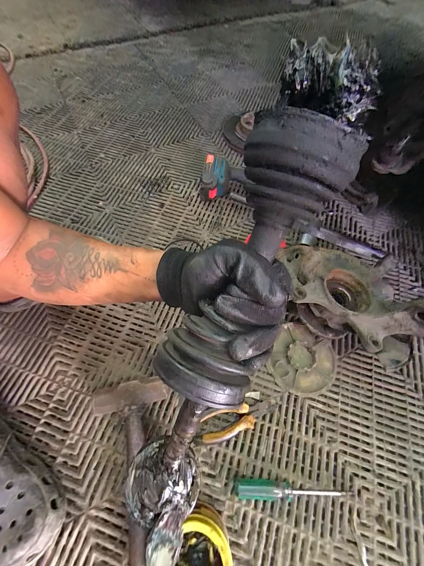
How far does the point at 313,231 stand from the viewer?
0.58m

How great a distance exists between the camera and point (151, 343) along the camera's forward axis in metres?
0.48

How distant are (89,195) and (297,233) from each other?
0.58m

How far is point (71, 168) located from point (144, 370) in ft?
2.08

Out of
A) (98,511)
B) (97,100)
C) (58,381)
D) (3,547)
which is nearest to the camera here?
(3,547)

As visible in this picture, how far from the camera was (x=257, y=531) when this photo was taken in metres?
0.35

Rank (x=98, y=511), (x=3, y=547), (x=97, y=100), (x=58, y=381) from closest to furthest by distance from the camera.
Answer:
(x=3, y=547), (x=98, y=511), (x=58, y=381), (x=97, y=100)

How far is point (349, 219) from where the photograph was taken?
0.65 m

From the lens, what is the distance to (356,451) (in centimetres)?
39.7

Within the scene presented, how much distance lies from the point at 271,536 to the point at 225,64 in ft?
4.38

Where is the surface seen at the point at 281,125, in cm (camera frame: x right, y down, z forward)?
(4.1, -9.2, 13.7)

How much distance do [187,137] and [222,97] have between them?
245mm

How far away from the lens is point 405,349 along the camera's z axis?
38.3 cm

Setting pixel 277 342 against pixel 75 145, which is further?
pixel 75 145

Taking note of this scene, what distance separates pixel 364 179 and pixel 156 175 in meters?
0.56

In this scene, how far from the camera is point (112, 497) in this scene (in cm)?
37.0

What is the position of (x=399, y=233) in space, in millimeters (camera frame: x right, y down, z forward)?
(487, -128, 604)

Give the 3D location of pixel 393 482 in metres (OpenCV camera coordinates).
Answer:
(0.294, 0.322, 0.377)

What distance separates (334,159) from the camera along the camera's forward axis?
139mm

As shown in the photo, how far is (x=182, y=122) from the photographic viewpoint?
805 mm

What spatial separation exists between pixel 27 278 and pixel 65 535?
0.40 m

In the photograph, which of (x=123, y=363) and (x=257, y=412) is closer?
(x=257, y=412)

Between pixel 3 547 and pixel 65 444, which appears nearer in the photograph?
pixel 3 547
